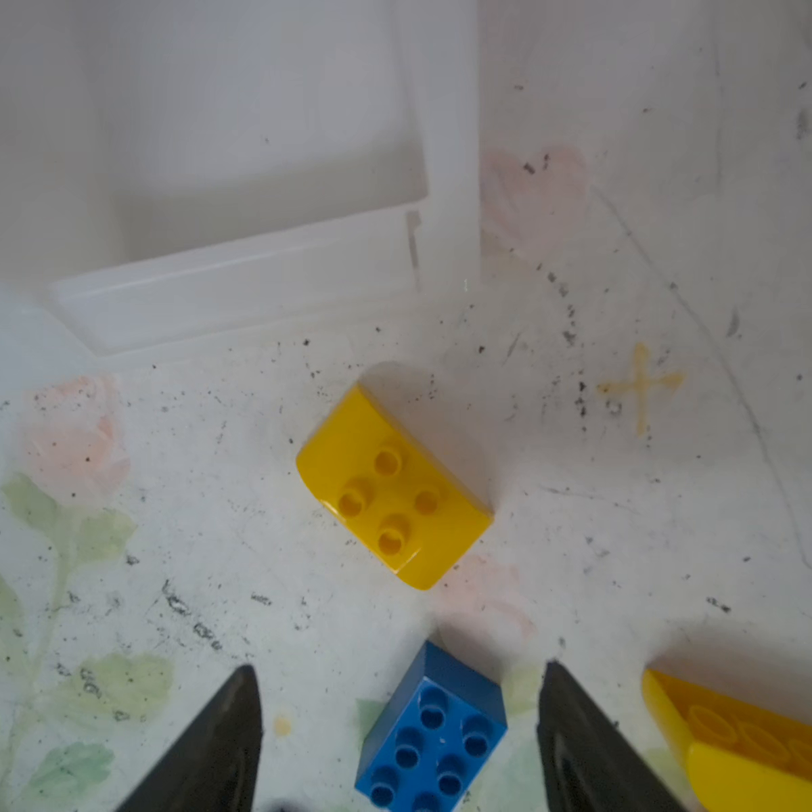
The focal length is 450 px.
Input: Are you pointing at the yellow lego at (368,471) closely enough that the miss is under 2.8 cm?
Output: yes
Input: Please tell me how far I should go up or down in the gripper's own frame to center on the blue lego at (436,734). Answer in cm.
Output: 6.1 cm down
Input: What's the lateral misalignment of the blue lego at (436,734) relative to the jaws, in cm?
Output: 1.1 cm to the right
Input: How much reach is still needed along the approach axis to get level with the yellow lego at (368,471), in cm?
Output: approximately 5.5 cm
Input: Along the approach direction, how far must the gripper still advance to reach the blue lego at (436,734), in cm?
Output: approximately 2.7 cm
